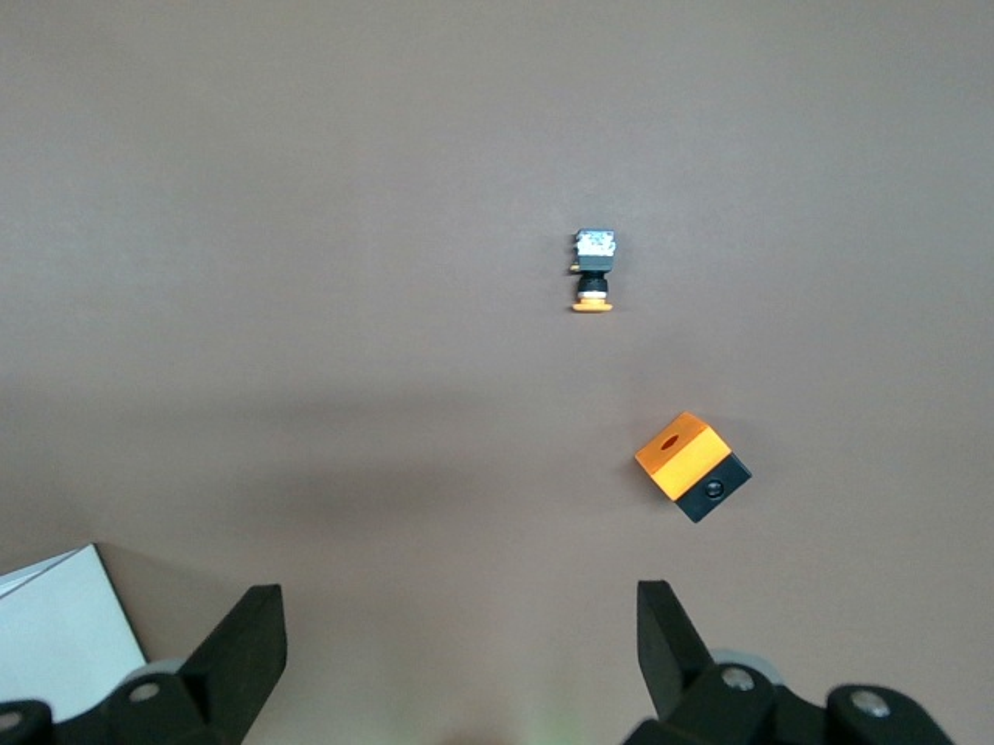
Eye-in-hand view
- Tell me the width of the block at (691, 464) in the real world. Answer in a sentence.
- For the block at (691, 464), the width is 91 mm.
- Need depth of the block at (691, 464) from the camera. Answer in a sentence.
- In this image, the depth of the block at (691, 464) is roughly 553 mm.
